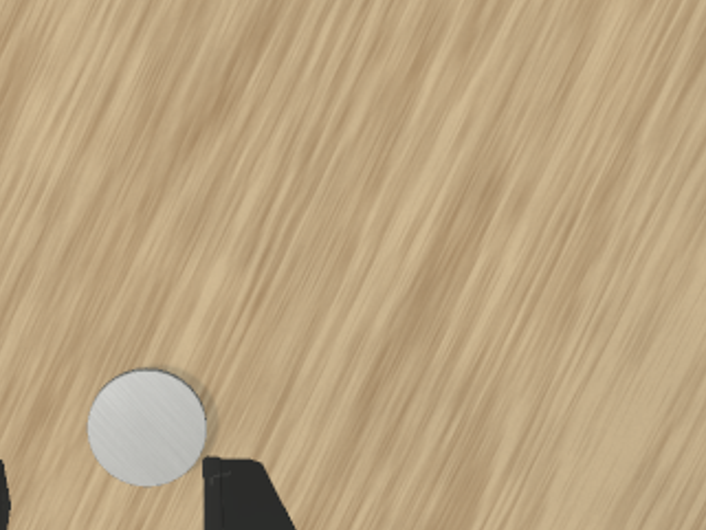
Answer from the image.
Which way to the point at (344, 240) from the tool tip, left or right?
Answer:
The answer is right.
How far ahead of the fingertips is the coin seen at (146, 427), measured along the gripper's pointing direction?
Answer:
About 65 mm, forward only.
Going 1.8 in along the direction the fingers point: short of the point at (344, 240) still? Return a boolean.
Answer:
true
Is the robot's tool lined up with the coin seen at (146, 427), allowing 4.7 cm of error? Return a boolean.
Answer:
false
